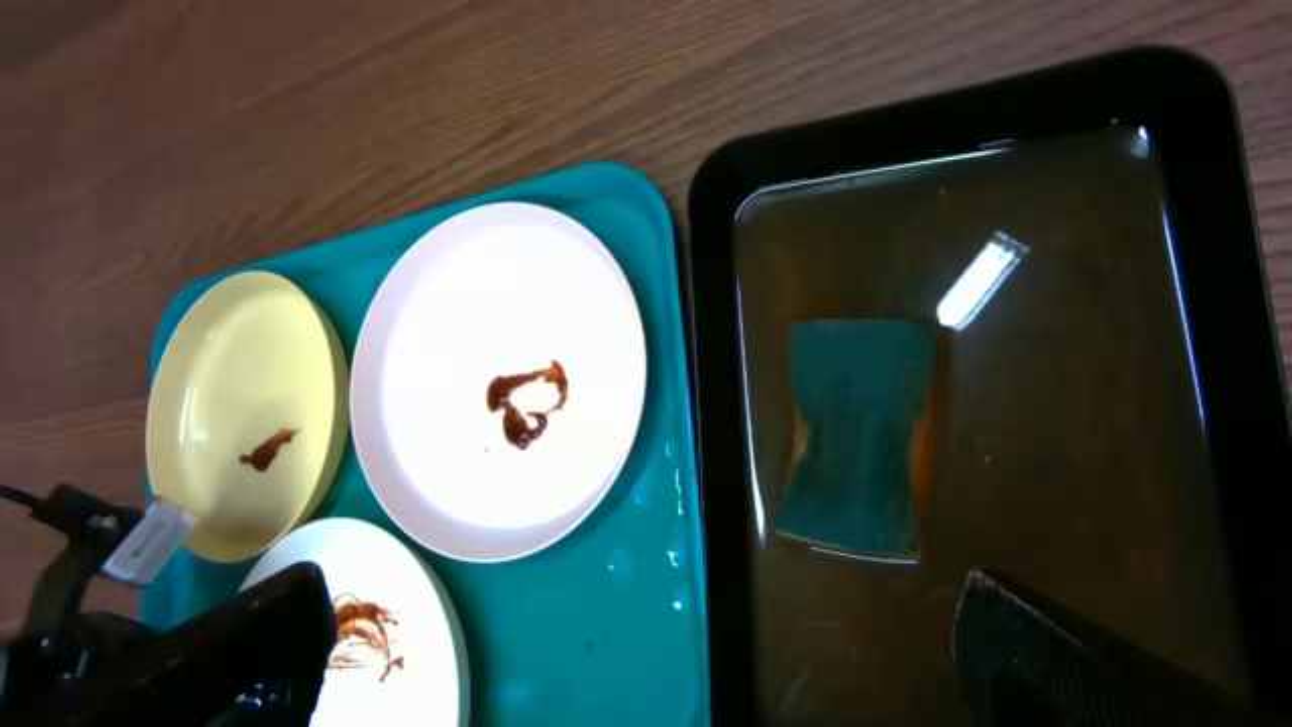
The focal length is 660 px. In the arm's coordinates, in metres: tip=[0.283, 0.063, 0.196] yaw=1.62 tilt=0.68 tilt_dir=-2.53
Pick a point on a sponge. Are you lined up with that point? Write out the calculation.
Sponge: pixel (863, 362)
Going straight down, the gripper lands at: (821, 507)
Offset right in the image ≈ 0.018 m
Offset up in the image ≈ 0.056 m
Image right, in the arm's axes = (cos(yaw), sin(yaw)) = (cos(1.62), sin(1.62)) = (-0.049, 0.999)
Image up, in the arm's axes = (-sin(yaw), cos(yaw)) = (-0.999, -0.049)
Move = offset right · image right + offset up · image up = 0.018 · (-0.049, 0.999) + 0.056 · (-0.999, -0.049) = (-0.057, 0.015) m
Goal = tip + move = (0.283, 0.063) + (-0.057, 0.015) = (0.226, 0.078) m
Distance to move = √((-0.057)² + 0.015²) = 0.059 m
Lined up (within 0.02 m)? 0.059 ≥ 0.02, so no
